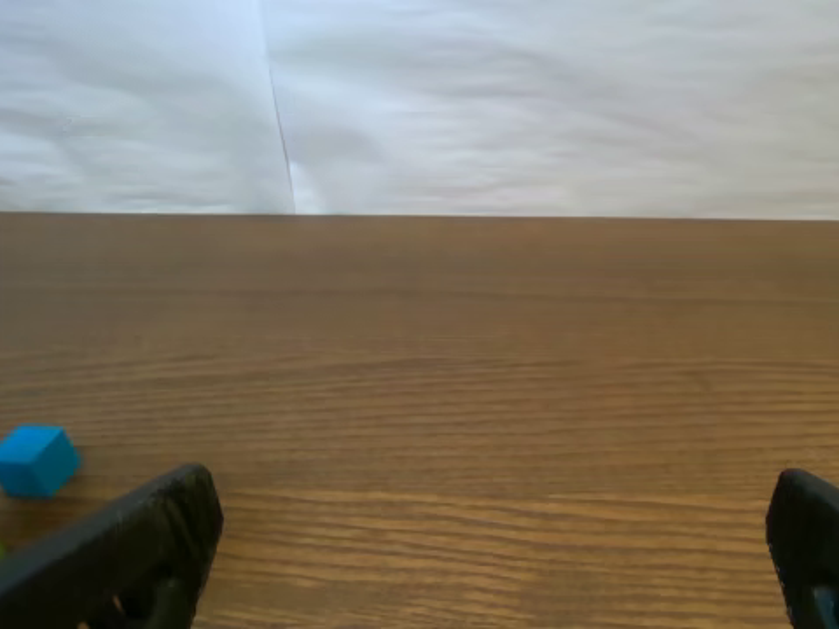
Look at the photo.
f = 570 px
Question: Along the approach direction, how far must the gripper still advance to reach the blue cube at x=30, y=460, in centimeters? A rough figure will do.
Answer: roughly 15 centimeters

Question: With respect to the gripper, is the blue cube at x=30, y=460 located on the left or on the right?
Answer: left

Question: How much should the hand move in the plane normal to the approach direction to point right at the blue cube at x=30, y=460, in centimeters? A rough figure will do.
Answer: 25 centimeters left, then 13 centimeters down

